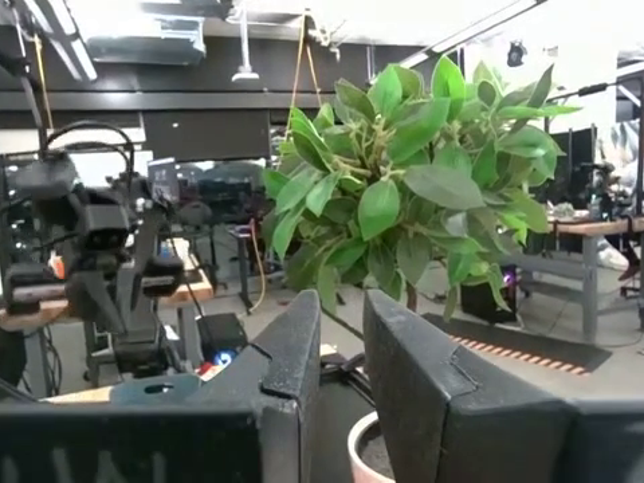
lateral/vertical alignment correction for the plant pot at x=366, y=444 right by 4.5 centimetres; down by 27.6 centimetres
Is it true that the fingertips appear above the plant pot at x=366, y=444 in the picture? yes
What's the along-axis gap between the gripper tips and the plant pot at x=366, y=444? about 23.1 centimetres
